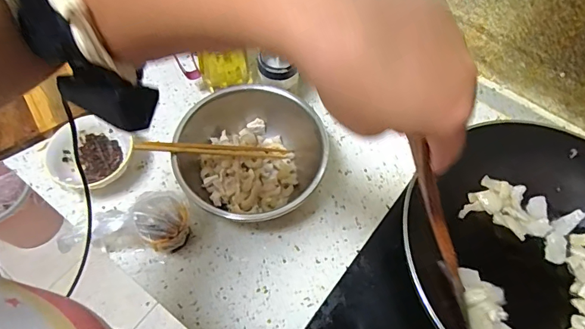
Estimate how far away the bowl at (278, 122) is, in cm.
61.5
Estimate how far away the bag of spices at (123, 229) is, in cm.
56.0
